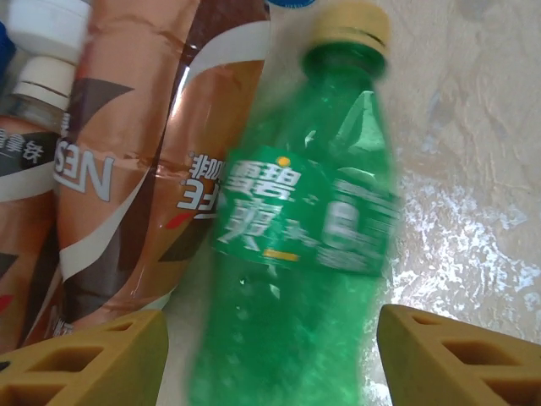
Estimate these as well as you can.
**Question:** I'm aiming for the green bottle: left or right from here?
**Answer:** Right!

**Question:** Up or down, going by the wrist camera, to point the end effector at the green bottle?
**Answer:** Up, in its own frame.

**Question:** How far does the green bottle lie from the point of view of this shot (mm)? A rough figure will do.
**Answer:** It's about 91 millimeters away.

